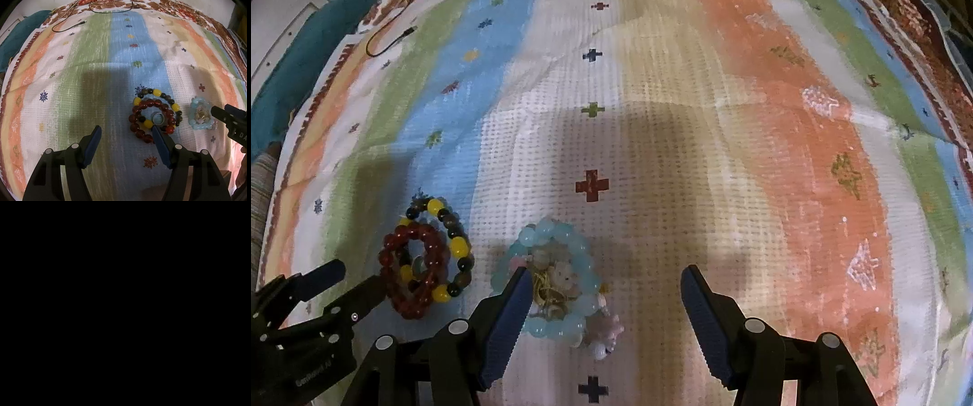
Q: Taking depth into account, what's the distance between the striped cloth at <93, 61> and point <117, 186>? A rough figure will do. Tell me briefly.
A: approx 226 mm
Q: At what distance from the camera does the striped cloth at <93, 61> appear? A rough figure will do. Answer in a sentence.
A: That's 183 mm.
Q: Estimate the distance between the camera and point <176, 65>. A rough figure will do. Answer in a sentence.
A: I'd say 181 mm.
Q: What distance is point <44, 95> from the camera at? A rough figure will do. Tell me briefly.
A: 147 mm or so.
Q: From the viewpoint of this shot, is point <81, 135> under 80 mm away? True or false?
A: false
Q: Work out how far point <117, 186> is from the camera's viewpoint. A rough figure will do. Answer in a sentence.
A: That's 101 mm.
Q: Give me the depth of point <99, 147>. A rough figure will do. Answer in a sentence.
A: The depth is 125 mm.
